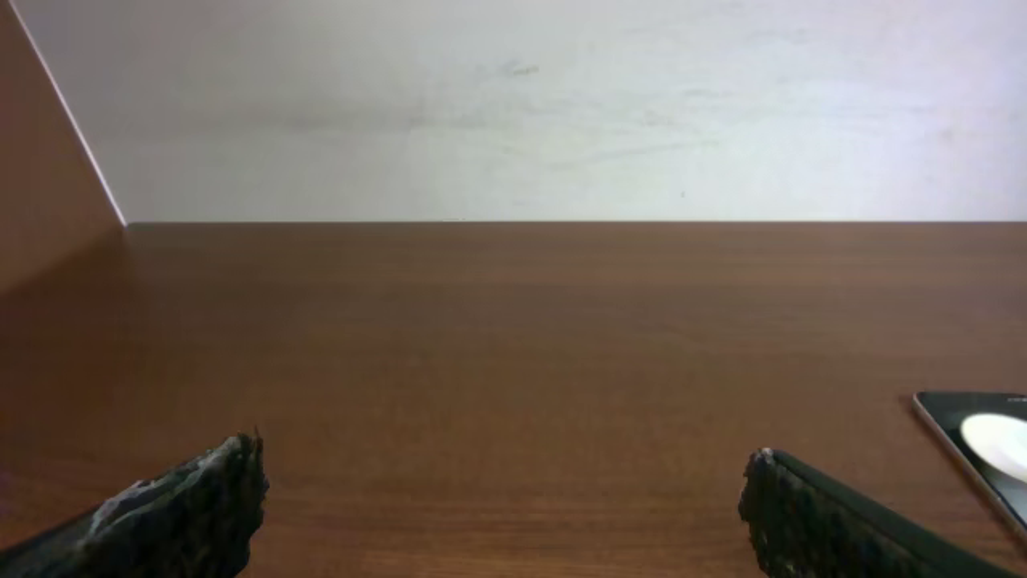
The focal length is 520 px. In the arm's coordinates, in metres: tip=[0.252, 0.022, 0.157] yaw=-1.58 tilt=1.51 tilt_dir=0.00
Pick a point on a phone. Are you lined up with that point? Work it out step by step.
Phone: pixel (974, 419)
Spot straight below the gripper: below the image
Offset right in the image ≈ 0.281 m
Offset up in the image ≈ 0.177 m
Image right, in the arm's axes = (cos(yaw), sin(yaw)) = (cos(-1.58), sin(-1.58)) = (-0.009, -1.000)
Image up, in the arm's axes = (-sin(yaw), cos(yaw)) = (1.000, -0.009)
Move = offset right · image right + offset up · image up = 0.281 · (-0.009, -1.000) + 0.177 · (1.000, -0.009) = (0.174, -0.283) m
Target = tip + move = (0.252, 0.022) + (0.174, -0.283) = (0.426, -0.261) m
Distance to move = √(0.174² + (-0.283)²) = 0.332 m
Lined up (within 0.02 m)? 0.332 ≥ 0.02, so no
